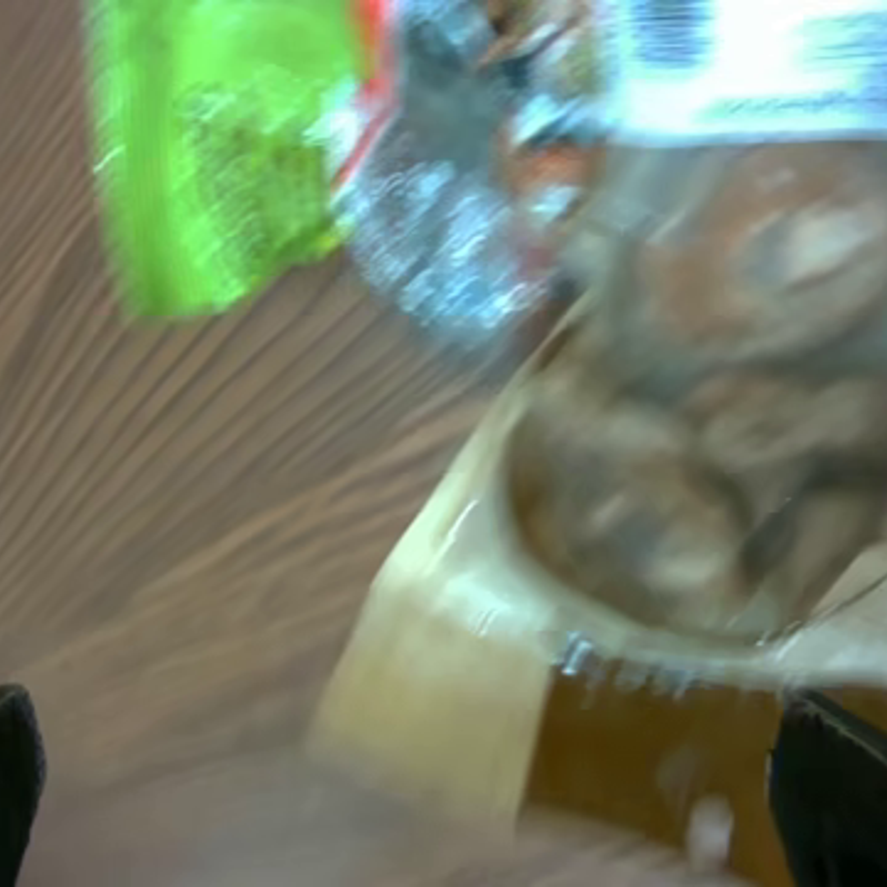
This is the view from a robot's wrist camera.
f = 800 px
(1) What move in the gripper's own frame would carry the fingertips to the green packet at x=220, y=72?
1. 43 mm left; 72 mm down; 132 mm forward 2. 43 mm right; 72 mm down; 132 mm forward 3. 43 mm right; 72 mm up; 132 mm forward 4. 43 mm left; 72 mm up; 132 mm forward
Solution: 4
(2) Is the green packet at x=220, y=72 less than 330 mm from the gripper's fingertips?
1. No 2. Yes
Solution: 2
